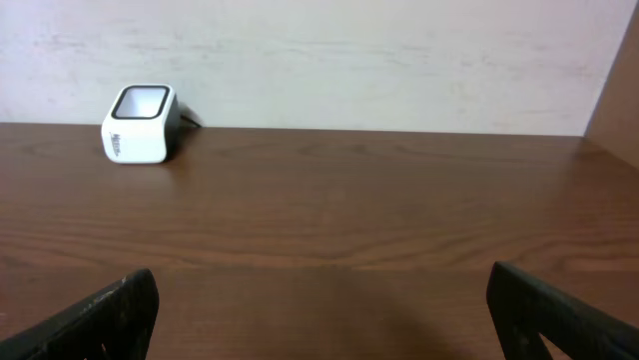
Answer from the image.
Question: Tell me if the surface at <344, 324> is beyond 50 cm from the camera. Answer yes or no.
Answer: No.

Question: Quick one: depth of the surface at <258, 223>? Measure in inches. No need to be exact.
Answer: 15 in.

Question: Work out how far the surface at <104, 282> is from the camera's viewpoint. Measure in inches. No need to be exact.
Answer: 12 in.

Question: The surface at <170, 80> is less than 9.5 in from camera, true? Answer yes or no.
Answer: No.

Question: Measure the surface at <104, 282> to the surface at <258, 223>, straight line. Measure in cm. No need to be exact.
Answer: 16 cm.

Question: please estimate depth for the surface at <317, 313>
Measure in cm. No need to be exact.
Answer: 27 cm.

